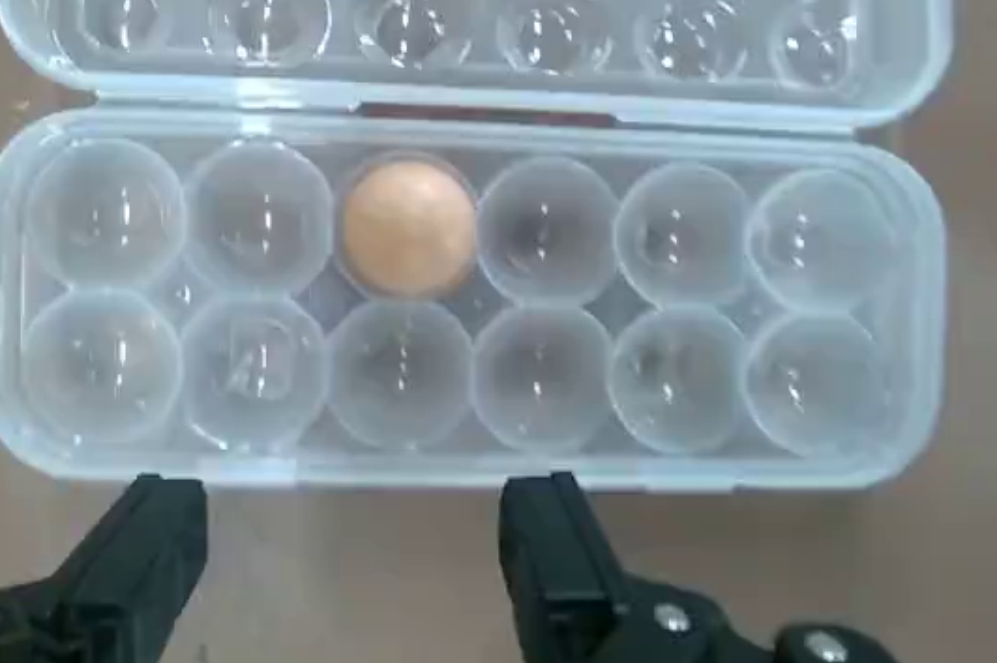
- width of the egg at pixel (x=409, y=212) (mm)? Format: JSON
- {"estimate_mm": 41}
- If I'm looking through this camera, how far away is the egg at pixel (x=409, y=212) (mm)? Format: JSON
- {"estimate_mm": 219}
